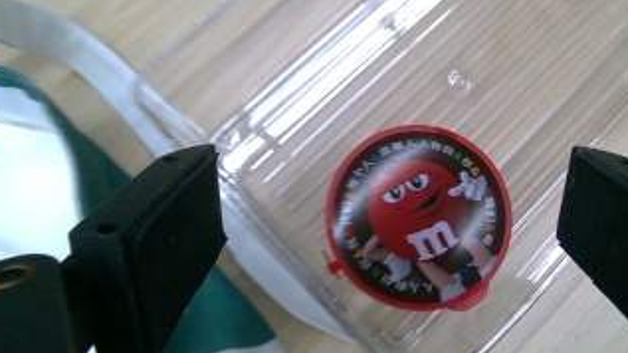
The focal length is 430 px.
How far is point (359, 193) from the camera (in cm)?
14.6
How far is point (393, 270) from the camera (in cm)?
14.0
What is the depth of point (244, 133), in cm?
23.9
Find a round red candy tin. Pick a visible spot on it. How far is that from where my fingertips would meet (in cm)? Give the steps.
Where the fingertips would meet: at (399, 176), depth ≈ 11.2 cm
Round red candy tin: at (417, 211), depth ≈ 14.3 cm
Forward = object depth - fingertip depth = 14.3 - 11.2 = 3.1 cm
Right of the fingertips ≈ 0.9 cm
Down from the fingertips ≈ 1.2 cm
Total distance = √(forward² + right² + down²) = √(3.1² + 0.9² + 1.2²) = 3.4 cm
